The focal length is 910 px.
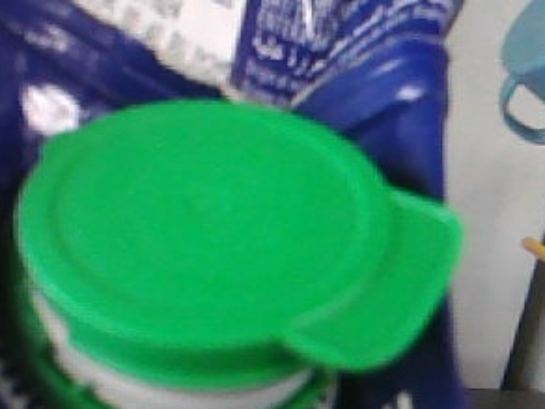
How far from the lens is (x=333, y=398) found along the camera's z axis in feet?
0.255

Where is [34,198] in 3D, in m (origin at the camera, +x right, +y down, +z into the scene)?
(-0.019, 0.000, 0.071)

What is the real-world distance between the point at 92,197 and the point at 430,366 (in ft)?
0.098

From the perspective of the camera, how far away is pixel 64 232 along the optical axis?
0.069 meters

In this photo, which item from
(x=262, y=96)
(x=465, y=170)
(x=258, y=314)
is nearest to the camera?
(x=258, y=314)

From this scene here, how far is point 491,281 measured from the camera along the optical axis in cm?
64.1

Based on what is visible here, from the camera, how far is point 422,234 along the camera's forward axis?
0.244ft

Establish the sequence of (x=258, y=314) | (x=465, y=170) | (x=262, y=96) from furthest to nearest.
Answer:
(x=465, y=170) > (x=262, y=96) > (x=258, y=314)

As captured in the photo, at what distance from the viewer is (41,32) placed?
0.268 ft

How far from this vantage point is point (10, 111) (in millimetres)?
79

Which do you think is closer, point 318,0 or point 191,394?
point 191,394

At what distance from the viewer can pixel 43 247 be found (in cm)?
6.8

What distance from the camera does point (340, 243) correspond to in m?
0.071

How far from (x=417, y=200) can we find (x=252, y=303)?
19 mm

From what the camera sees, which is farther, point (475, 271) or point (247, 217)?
point (475, 271)

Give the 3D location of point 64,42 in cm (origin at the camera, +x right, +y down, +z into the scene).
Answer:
(-1.9, -1.5, 8.3)

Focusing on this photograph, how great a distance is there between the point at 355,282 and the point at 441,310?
0.41 inches

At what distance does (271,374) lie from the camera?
68mm

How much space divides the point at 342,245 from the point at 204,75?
0.026 metres

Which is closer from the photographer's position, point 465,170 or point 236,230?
point 236,230

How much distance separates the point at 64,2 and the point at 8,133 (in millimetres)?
14

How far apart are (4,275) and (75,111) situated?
17mm

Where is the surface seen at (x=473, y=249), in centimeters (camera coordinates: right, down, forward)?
(13.4, 2.9, 63.1)
